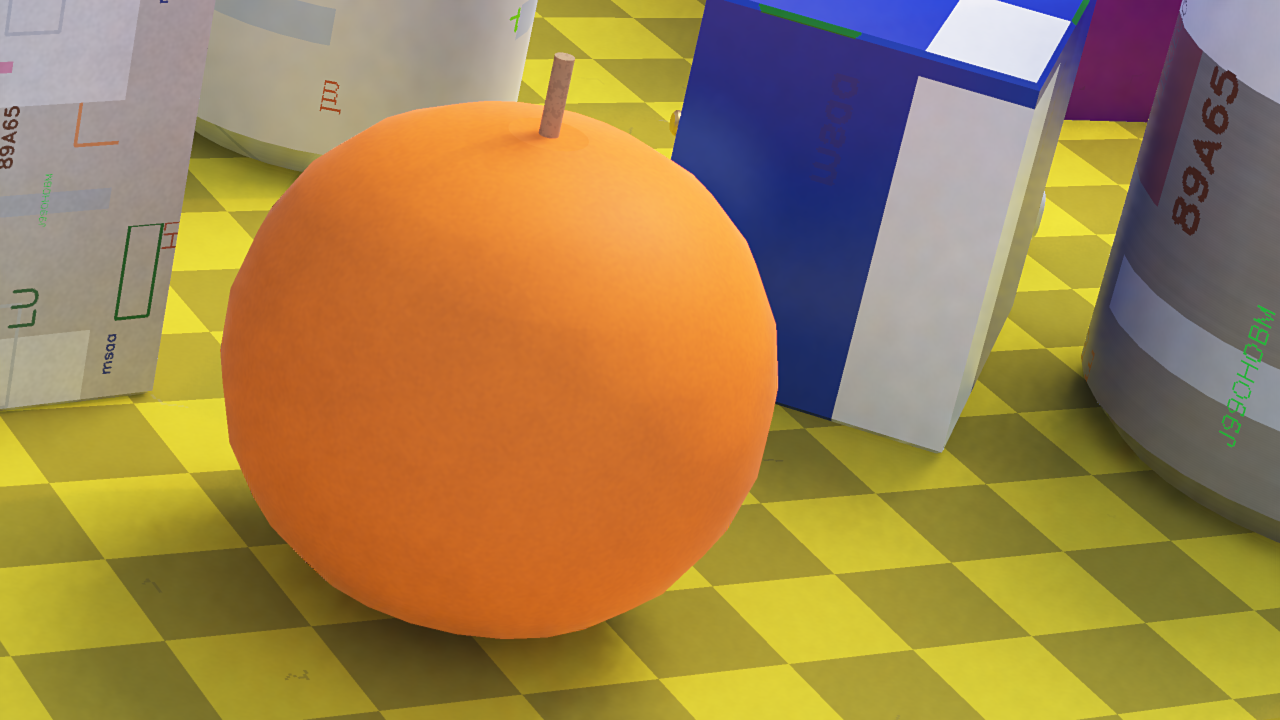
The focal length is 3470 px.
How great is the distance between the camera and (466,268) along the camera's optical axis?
400mm

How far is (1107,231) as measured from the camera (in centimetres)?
60.7

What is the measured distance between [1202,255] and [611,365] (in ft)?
0.431

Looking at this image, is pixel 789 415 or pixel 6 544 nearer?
pixel 6 544

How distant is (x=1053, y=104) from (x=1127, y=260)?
0.026 meters

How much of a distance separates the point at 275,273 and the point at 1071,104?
0.275 m

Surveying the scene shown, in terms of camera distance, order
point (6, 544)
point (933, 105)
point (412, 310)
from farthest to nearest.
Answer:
1. point (933, 105)
2. point (6, 544)
3. point (412, 310)

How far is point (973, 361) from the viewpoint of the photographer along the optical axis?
0.517 meters

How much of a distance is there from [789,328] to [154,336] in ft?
0.314

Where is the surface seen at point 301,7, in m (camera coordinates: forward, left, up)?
(0.540, 0.053, 0.055)

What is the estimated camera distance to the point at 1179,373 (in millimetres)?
506

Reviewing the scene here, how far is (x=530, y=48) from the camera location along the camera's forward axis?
2.071 ft

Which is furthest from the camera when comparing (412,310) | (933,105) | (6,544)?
(933,105)

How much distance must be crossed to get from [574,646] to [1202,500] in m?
0.118

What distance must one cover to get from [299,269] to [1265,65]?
0.153 meters

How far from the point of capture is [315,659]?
0.422 meters

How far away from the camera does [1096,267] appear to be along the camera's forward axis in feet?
1.939

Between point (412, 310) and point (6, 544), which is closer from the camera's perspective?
point (412, 310)

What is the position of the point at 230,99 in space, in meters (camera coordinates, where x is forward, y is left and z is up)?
(0.549, 0.065, 0.041)

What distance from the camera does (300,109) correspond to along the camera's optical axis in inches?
21.53

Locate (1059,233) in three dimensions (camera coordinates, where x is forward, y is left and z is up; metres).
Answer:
(0.602, -0.073, 0.022)

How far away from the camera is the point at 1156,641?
1.547 feet
